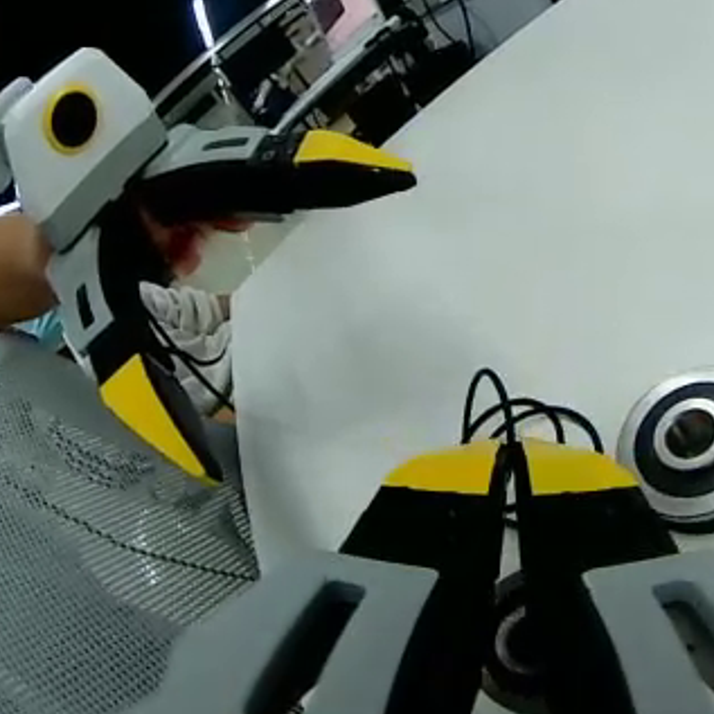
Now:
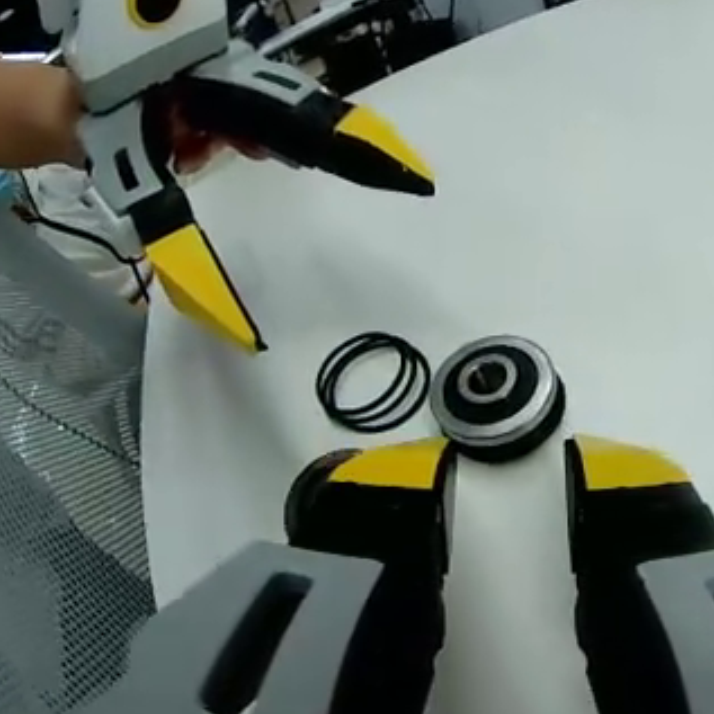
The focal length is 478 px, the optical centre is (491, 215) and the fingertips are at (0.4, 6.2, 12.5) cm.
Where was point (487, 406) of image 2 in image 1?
[694, 472]
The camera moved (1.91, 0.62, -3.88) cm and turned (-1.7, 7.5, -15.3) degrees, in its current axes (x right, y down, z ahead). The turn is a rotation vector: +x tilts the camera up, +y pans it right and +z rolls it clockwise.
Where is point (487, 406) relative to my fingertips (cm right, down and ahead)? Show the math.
Same point in image 1: (694, 472)
Lens distortion: too large to triangulate
Depth ≈ 13.9 cm
Right of the camera ≈ -0.1 cm
Down from the camera ≈ 5.9 cm
Offset = (right, down, depth) - fingertips = (-0.1, 5.9, 13.9) - (0.4, 6.2, 12.5) = (-0.5, -0.3, 1.4) cm
If I closed now, would that point be between the fingertips? maybe
